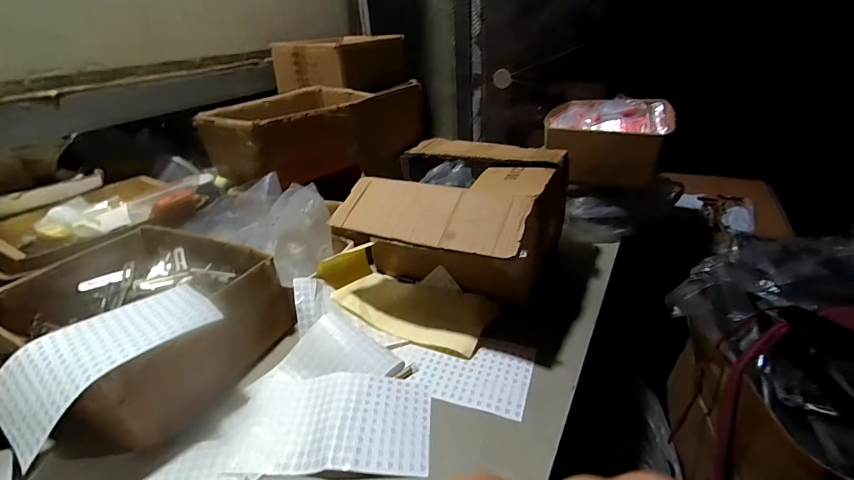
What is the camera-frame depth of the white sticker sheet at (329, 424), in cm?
48.2
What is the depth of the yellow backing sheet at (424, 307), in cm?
64.4
